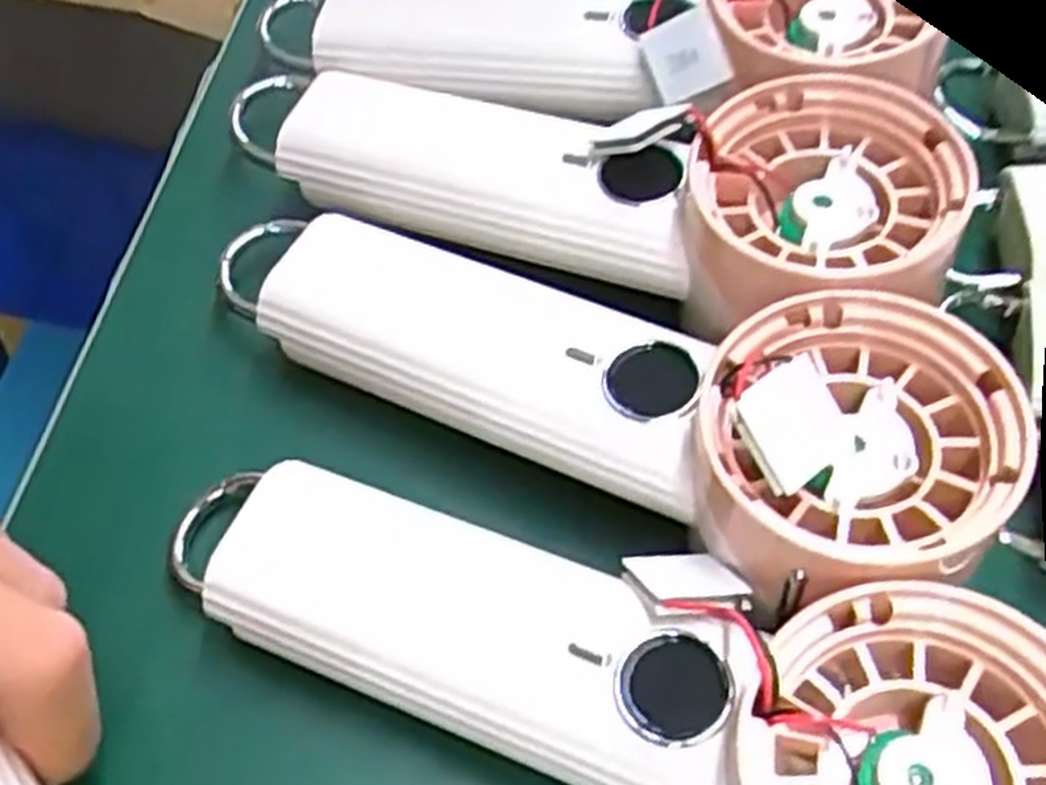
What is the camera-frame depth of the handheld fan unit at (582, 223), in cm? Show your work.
Edges: (242, 147), (974, 157)
Actual span parallel to the image plane ≈ 19.3 cm
Span in pixels = √((974 − 242)² + (157 − 147)²) = 732 px
Focal length ≈ 1040 px
Distance from the camera = focal length × actual span / span in pixels = 1040 × 19.3 / 732 = 27.4 cm
